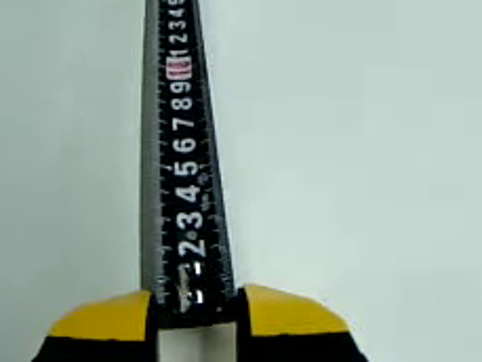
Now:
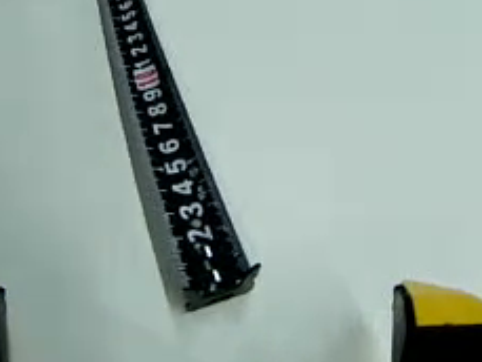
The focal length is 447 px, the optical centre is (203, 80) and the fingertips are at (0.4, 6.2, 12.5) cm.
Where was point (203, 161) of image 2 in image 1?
[215, 169]
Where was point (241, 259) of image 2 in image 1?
[228, 285]
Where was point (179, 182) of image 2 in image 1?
[185, 186]
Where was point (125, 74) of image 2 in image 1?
[157, 59]
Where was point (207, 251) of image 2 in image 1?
[195, 268]
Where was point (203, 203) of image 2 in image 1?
[204, 214]
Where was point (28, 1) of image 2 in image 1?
out of view
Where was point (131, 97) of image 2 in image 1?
[157, 85]
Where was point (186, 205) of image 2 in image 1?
[185, 212]
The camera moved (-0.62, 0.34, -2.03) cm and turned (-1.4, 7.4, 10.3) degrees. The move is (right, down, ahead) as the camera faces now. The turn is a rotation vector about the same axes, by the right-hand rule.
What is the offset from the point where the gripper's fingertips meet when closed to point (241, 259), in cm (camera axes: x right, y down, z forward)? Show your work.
Same point in image 1: (228, 285)
Lens distortion: too large to triangulate
Depth ≈ 13.4 cm
Right of the camera ≈ 1.2 cm
Down from the camera ≈ 5.7 cm
From the fingertips = (right, down, depth) - fingertips = (1.2, 5.7, 13.4) - (0.4, 6.2, 12.5) = (0.8, -0.5, 0.9) cm
Would the fingertips close on that exact spot? maybe
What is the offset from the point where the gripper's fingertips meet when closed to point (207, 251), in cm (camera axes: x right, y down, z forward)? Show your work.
Same point in image 1: (195, 268)
Lens distortion: too large to triangulate
Depth ≈ 13.8 cm
Right of the camera ≈ 0.1 cm
Down from the camera ≈ 5.6 cm
From the fingertips = (right, down, depth) - fingertips = (0.1, 5.6, 13.8) - (0.4, 6.2, 12.5) = (-0.3, -0.6, 1.3) cm
Would the fingertips close on that exact spot? maybe
